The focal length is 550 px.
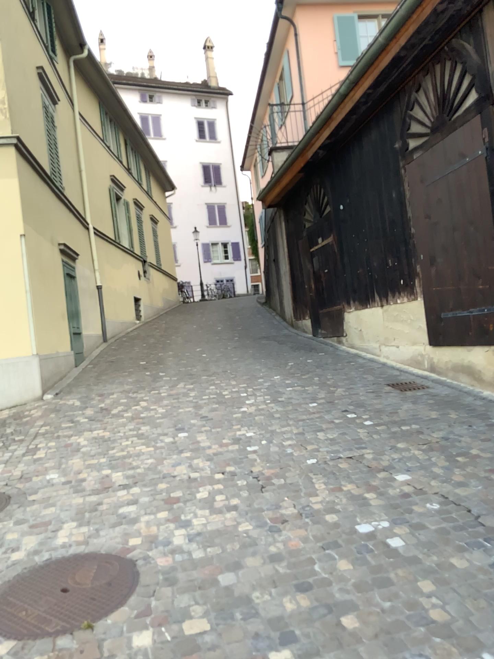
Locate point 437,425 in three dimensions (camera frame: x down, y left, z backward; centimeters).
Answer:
(87, -170, -492)

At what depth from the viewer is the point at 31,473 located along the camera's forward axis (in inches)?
182

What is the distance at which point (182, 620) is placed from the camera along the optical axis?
7.92 ft

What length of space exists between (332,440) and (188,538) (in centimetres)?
194

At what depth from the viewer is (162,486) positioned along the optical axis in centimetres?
403

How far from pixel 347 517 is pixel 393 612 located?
2.99ft

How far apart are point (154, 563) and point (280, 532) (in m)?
0.73

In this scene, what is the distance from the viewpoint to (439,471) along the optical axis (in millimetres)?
3828

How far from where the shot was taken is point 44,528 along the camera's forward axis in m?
3.50

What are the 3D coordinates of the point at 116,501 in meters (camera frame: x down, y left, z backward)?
(1.22, 0.92, -3.82)

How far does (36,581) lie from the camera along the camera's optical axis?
284cm

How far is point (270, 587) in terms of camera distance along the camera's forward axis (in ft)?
8.60

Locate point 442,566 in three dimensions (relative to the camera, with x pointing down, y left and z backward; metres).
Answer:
(1.17, -0.96, -2.68)

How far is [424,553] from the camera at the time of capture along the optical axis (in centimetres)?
281

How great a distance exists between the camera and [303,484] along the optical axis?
3838 mm
